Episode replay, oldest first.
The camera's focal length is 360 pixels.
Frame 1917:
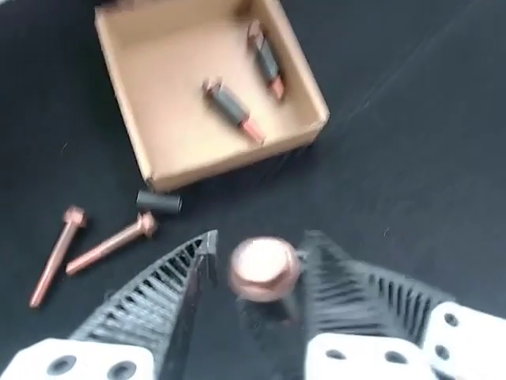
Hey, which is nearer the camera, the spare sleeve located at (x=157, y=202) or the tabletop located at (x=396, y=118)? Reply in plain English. In this photo, of the spare sleeve located at (x=157, y=202) and the tabletop located at (x=396, y=118), the one closer to the camera is the spare sleeve.
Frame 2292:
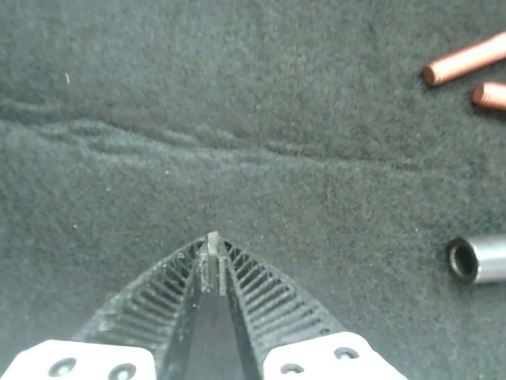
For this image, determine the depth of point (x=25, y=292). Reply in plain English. The estimated depth of point (x=25, y=292) from the camera is 12.6 centimetres.
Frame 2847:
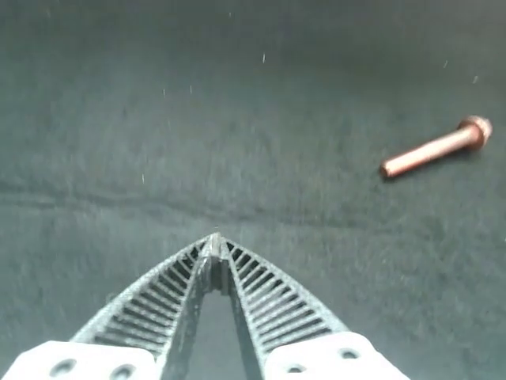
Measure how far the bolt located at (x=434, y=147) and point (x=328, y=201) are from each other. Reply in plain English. The bolt located at (x=434, y=147) and point (x=328, y=201) sit about 7.8 centimetres from each other.
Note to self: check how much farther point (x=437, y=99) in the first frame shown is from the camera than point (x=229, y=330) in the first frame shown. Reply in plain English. Taking point (x=229, y=330) in the first frame shown as the reference, point (x=437, y=99) in the first frame shown is farther away by 6.9 centimetres.
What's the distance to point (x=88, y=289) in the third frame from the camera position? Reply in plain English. The camera sees point (x=88, y=289) in the third frame at a depth of 16.2 centimetres.
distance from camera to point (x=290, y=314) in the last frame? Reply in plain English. Along the camera's viewing axis, point (x=290, y=314) in the last frame is 9.1 centimetres out.
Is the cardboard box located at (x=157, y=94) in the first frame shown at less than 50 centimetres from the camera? yes
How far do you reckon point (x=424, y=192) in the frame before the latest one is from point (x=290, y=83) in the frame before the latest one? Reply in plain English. From point (x=424, y=192) in the frame before the latest one to point (x=290, y=83) in the frame before the latest one it is 6.9 centimetres.
